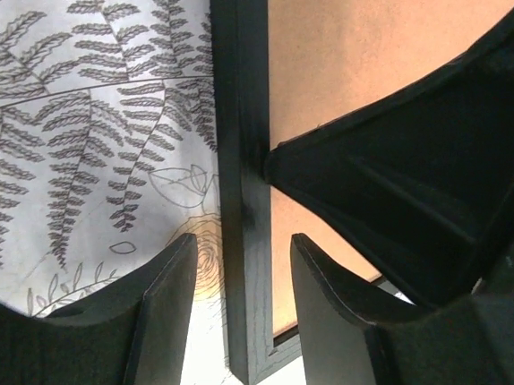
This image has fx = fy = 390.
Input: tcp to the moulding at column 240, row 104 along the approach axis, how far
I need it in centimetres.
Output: 2.9
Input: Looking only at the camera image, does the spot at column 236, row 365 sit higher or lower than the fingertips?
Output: Lower
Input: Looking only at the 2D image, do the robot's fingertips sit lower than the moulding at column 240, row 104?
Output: Yes
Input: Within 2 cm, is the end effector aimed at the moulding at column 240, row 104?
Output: No
